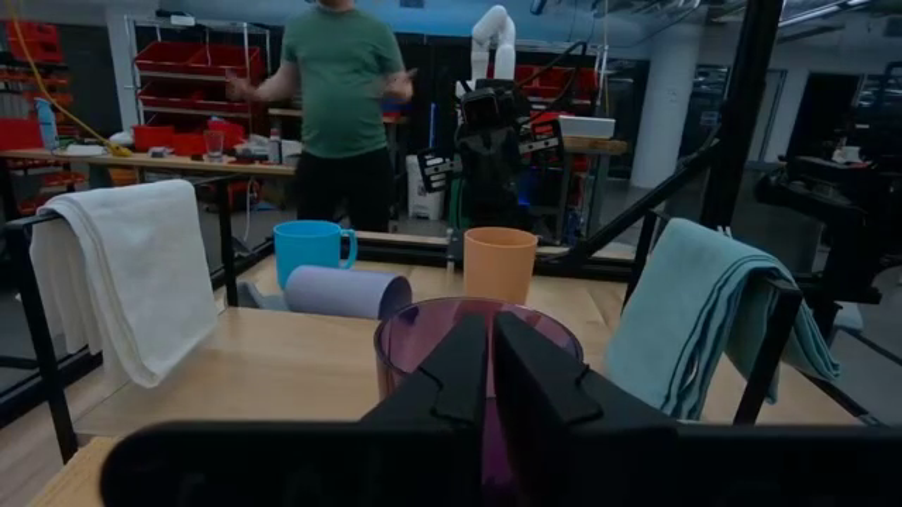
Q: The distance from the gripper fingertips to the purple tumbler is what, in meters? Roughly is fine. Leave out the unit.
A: 0.06
